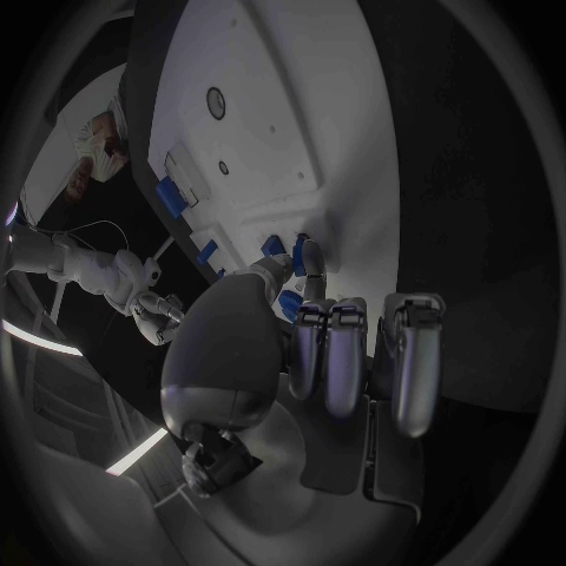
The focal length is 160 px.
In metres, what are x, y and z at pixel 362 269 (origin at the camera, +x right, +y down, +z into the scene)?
(0.069, -0.011, 0.133)

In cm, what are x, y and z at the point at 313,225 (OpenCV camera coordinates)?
(2.2, -3.7, 12.2)

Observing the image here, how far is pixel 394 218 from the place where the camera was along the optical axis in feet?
0.29

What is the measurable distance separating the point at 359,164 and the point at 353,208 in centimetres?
2.6

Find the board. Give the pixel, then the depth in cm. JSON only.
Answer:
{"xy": [295, 105], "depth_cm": 7.1}

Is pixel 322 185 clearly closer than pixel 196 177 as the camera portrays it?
Yes

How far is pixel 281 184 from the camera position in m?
0.11

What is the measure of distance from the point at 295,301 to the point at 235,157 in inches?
6.59

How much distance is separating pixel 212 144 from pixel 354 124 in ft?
0.40

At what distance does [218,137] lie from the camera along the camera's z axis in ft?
0.36

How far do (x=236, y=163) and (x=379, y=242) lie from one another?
127 millimetres

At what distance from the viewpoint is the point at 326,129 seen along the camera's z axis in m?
0.08

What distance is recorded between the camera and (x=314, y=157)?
8.9cm

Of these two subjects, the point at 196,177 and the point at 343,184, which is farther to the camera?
the point at 196,177

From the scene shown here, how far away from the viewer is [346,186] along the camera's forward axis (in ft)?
0.31

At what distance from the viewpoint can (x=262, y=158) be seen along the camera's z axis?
10.4 cm

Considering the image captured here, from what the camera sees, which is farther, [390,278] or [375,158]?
[390,278]

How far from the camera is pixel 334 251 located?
130 millimetres
